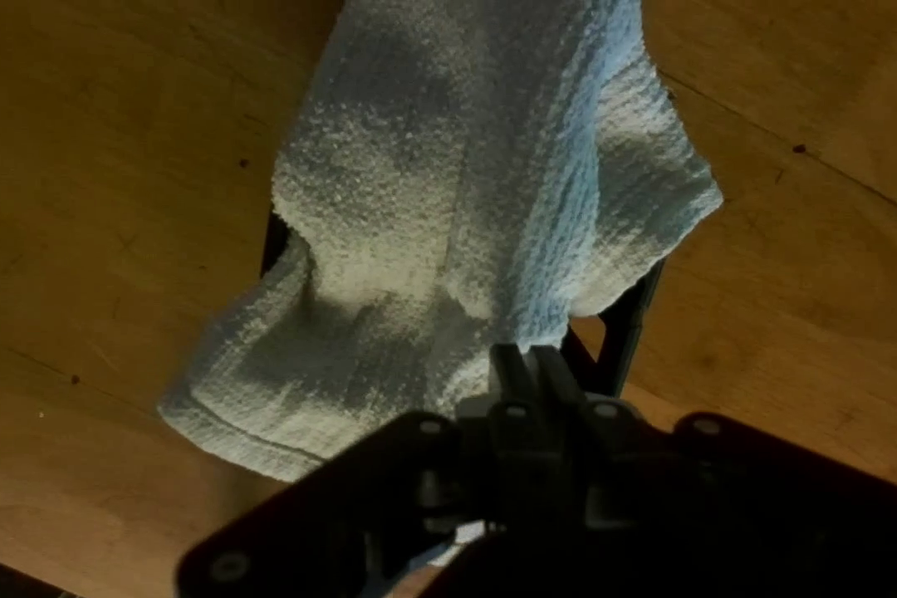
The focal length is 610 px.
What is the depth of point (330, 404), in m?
0.207
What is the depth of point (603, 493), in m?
0.114
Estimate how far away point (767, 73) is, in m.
0.310
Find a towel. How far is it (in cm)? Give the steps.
Position in the image: (492, 177)
Opposite edges: (277, 159), (602, 308)
Apparent size = √((602 − 277)² + (308 − 159)²) = 358 px
Real size ≈ 11.5 cm
Distance from the camera = focal length × real size / apparent size = 610 × 11.5 / 358 = 19.6 cm
